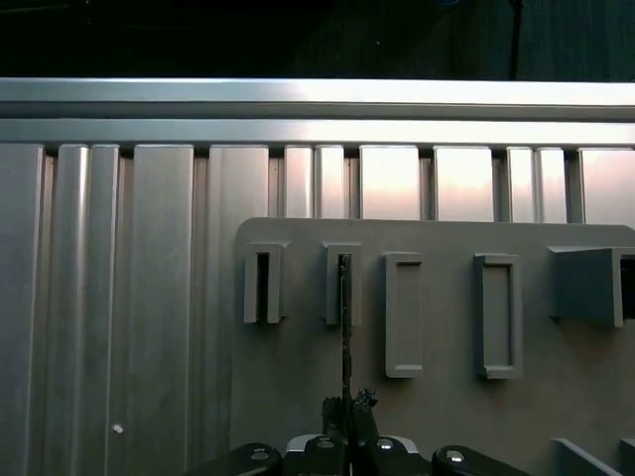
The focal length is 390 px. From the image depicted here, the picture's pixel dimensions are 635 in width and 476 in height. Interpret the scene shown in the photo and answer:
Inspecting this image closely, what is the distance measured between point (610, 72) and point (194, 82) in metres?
1.29

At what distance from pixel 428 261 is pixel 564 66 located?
3.821 feet

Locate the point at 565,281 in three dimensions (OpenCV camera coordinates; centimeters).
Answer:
(12.1, 1.8, 18.9)

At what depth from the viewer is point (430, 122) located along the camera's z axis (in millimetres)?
209

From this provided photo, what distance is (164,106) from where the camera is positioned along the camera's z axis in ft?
0.67

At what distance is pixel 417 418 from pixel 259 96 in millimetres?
183

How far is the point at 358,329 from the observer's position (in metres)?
0.19

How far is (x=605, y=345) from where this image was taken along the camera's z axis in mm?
198

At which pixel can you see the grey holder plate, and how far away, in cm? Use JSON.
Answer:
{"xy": [438, 298], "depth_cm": 19.6}

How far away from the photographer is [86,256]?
7.85 inches

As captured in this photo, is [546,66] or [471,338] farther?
[546,66]

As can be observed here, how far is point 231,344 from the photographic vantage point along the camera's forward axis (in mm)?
198

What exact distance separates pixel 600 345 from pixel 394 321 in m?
0.11

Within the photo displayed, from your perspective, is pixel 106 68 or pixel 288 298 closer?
pixel 288 298

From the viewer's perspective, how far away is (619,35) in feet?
3.55

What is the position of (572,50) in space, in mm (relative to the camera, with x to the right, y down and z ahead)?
(701, -528, 1061)

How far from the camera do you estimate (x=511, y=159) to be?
0.21 meters

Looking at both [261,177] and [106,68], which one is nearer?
[261,177]
